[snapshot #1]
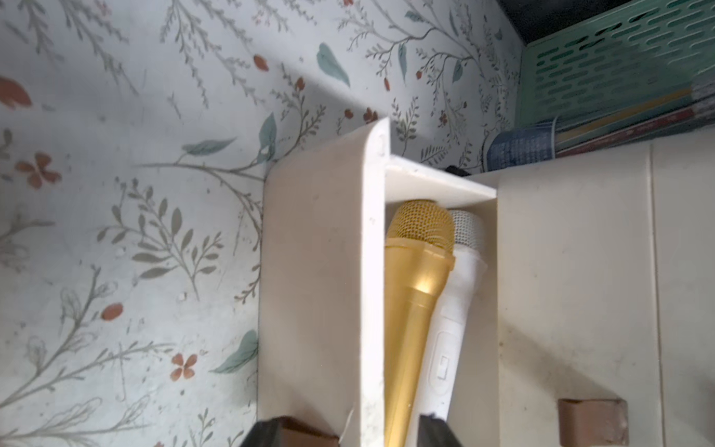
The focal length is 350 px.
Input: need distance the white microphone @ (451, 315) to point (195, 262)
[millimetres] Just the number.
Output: 165
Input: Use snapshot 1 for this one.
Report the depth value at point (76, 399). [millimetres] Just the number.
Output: 126
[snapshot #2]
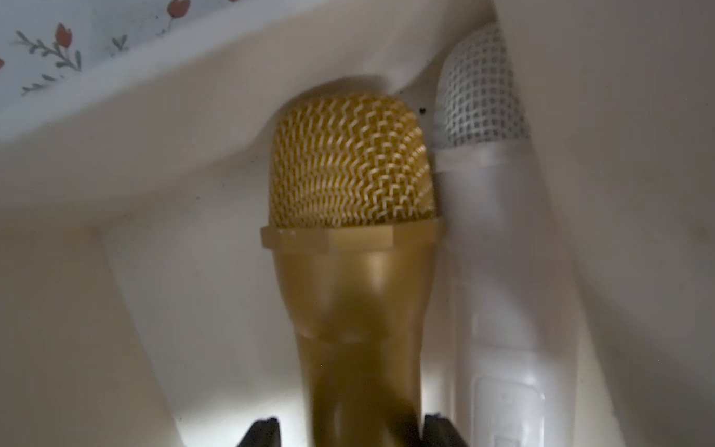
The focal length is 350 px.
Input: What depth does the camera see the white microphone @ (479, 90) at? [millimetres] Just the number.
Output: 83
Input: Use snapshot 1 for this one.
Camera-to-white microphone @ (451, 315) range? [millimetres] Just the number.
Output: 238
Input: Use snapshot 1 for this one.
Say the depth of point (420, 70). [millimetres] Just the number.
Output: 318
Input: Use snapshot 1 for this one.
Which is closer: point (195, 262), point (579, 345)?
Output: point (195, 262)
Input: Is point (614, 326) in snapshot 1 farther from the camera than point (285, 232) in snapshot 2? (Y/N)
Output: Y.
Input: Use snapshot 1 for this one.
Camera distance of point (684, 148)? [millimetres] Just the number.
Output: 176
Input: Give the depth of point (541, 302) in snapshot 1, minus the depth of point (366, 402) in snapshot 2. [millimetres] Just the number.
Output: 124
